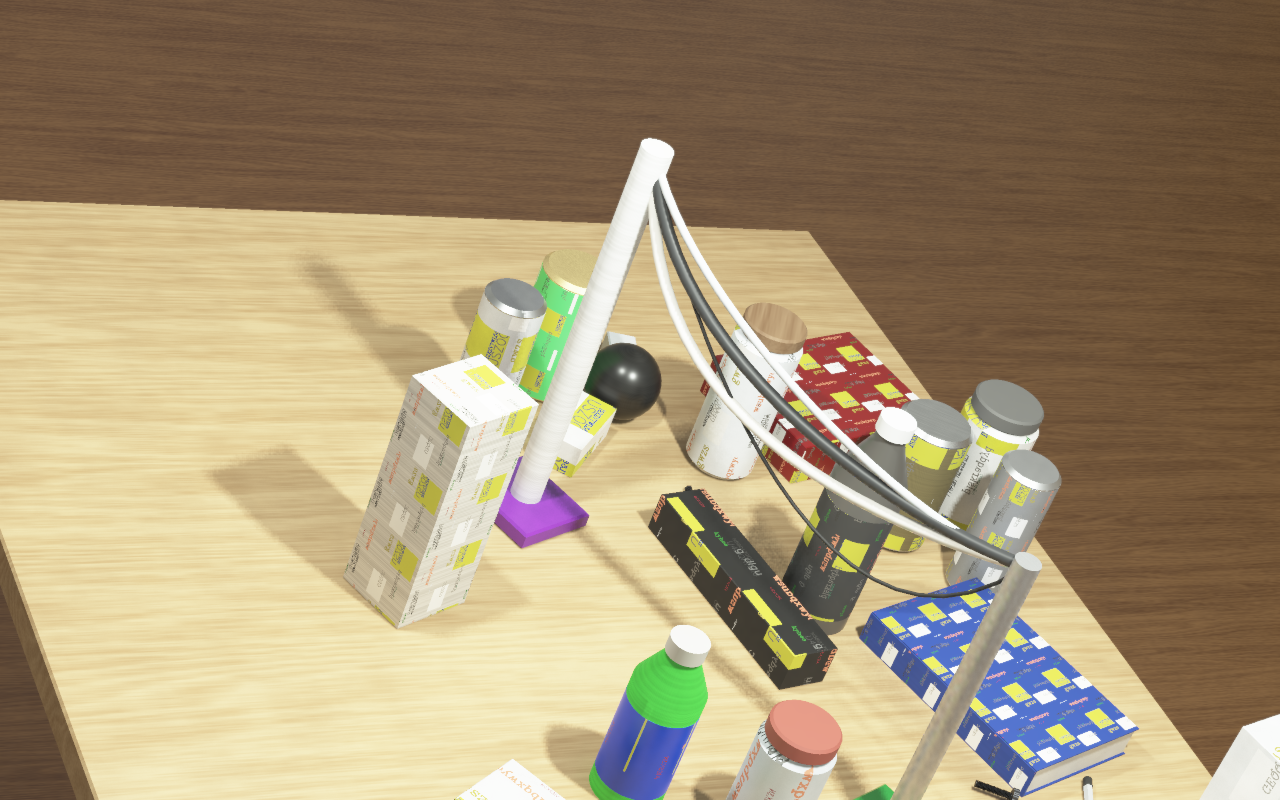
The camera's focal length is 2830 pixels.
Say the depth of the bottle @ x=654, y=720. 200 centimeters
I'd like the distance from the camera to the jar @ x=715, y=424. 240 centimeters
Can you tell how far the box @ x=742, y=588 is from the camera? 225 centimeters
